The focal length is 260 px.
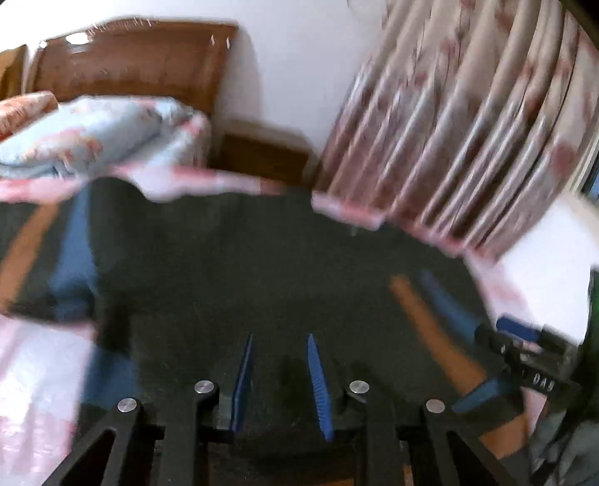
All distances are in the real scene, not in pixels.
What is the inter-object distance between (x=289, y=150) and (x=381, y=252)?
3.657 ft

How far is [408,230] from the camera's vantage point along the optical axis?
336mm

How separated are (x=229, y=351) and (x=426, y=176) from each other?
78.1 centimetres

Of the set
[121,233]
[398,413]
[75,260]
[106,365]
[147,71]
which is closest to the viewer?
[398,413]

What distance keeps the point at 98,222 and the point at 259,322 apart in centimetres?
14.0

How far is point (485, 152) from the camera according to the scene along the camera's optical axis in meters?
0.46

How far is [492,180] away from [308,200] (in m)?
0.46

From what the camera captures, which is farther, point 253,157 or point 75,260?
point 253,157

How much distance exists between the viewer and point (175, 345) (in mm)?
118

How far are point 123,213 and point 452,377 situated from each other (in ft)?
0.96

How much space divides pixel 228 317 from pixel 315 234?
0.424 ft

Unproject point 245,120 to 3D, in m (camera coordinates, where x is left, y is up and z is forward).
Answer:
(0.316, 0.770, 1.437)

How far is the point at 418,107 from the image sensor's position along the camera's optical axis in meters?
0.76

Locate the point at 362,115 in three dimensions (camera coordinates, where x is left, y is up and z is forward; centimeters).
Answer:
(-32.1, 64.6, 114.8)

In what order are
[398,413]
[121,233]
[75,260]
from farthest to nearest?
[121,233] > [75,260] > [398,413]

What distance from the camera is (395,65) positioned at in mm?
889

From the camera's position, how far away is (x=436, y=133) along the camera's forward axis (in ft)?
2.15

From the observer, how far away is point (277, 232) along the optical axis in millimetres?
228

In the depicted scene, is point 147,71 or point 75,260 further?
point 147,71

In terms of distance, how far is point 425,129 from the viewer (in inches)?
29.22

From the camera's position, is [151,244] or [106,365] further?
[151,244]

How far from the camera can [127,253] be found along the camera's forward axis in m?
0.14

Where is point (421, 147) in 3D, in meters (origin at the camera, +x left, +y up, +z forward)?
(-0.405, 0.321, 0.740)
